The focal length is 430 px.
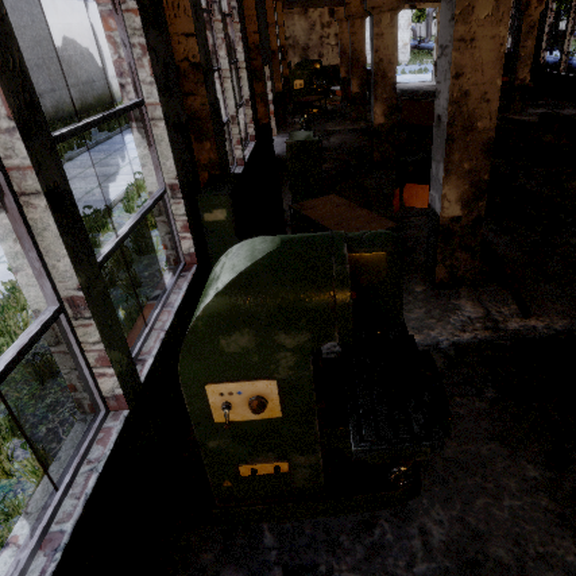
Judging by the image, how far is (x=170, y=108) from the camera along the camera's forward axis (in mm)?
4082

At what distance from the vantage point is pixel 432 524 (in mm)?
2997

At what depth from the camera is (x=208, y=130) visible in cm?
462

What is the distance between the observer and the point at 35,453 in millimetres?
3977

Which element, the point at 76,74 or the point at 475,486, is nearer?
the point at 475,486

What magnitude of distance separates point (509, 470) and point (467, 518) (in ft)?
1.85

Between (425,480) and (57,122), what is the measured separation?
22.2 metres

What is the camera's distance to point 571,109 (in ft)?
49.2

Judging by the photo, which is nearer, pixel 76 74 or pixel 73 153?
pixel 73 153

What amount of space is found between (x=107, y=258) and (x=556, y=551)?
3.55 meters

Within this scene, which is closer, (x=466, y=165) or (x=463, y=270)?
(x=466, y=165)

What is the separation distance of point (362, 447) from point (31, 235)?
1991 mm

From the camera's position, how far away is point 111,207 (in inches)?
383

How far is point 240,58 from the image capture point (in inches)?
341

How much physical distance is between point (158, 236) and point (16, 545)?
6443 mm

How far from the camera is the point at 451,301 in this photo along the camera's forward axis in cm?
526

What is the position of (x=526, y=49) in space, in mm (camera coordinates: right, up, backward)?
(8491, 8484, -14047)

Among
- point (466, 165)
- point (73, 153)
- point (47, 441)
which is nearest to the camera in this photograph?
point (47, 441)

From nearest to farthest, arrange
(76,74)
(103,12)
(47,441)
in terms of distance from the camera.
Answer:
1. (103,12)
2. (47,441)
3. (76,74)

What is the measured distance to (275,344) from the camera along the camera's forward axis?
2457 mm

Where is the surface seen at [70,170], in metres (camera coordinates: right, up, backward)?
(-5.99, 3.34, -12.99)

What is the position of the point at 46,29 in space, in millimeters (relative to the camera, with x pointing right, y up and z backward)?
(-10312, 11312, -19985)

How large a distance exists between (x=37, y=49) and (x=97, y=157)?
29.4 ft
